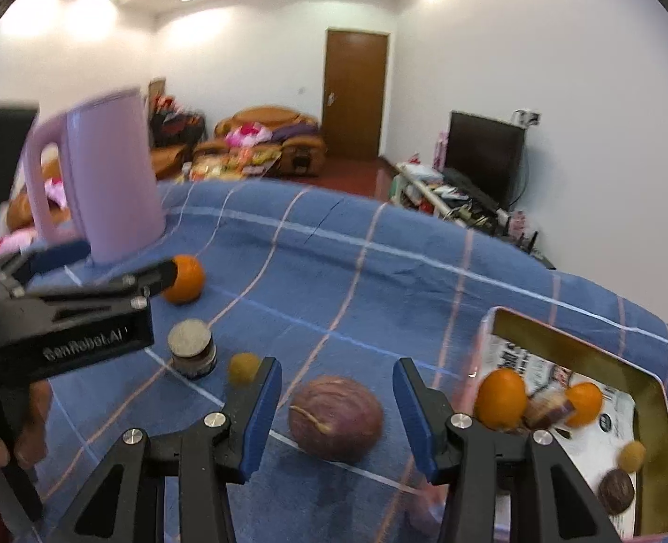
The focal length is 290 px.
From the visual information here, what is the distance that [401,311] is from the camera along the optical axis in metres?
0.228

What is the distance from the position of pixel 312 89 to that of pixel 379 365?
4.206 meters

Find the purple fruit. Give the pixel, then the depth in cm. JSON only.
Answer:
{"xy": [335, 418], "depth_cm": 11.8}

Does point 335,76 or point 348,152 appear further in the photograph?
point 348,152

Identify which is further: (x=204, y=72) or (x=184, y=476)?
(x=204, y=72)

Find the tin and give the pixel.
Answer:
(661,459)

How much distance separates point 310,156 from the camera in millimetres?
2998

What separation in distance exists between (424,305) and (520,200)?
1445 millimetres

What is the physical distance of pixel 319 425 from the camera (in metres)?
0.116

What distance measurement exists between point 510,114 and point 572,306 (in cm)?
163.8

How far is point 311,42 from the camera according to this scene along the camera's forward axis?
3.068 m

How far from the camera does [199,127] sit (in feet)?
10.652

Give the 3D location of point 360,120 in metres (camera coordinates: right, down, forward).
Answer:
(0.377, -2.199, 3.781)

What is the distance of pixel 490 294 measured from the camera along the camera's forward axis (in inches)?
8.38

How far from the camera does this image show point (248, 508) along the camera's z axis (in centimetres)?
10.6

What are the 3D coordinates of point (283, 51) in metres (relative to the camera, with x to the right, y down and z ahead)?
(-0.692, -3.047, 3.094)

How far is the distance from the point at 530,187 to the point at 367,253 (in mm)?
1408

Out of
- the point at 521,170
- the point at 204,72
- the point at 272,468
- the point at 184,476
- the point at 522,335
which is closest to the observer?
the point at 184,476

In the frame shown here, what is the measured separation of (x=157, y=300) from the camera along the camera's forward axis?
235 millimetres
